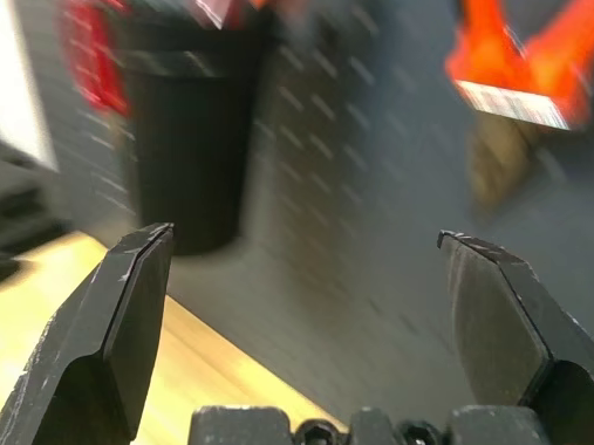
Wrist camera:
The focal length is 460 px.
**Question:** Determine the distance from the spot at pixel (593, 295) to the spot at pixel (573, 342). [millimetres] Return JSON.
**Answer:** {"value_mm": 147}

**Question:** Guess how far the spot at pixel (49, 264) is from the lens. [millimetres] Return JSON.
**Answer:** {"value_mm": 586}

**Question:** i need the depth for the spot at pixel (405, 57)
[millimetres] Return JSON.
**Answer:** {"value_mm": 224}

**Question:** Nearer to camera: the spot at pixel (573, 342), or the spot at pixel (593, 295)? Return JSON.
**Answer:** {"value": "spot at pixel (573, 342)"}

